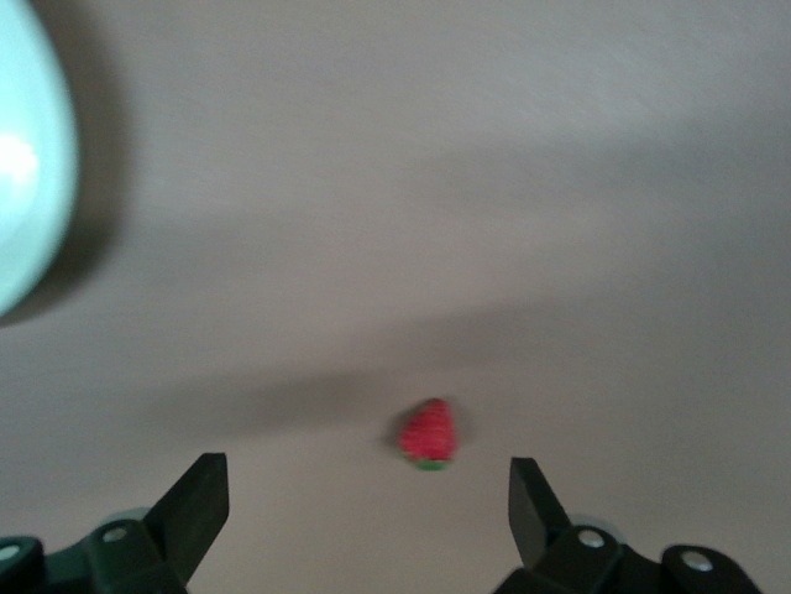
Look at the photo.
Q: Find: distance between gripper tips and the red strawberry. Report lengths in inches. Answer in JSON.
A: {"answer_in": 3.8}
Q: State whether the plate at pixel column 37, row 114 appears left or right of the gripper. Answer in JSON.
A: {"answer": "left"}
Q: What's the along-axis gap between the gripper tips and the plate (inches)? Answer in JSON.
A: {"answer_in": 2.1}
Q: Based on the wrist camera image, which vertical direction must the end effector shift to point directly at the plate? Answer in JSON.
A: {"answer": "up"}
